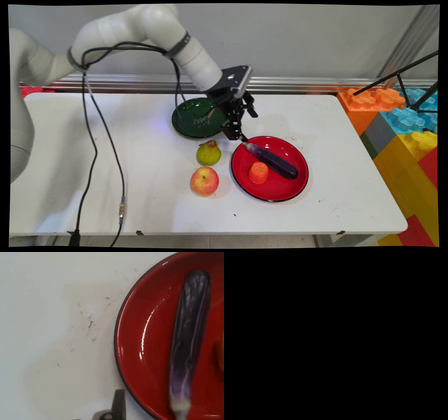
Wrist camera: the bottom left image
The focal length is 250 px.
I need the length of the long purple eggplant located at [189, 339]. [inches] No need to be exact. 7 inches
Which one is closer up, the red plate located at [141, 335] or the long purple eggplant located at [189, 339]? the long purple eggplant
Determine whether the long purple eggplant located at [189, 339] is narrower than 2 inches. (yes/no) yes
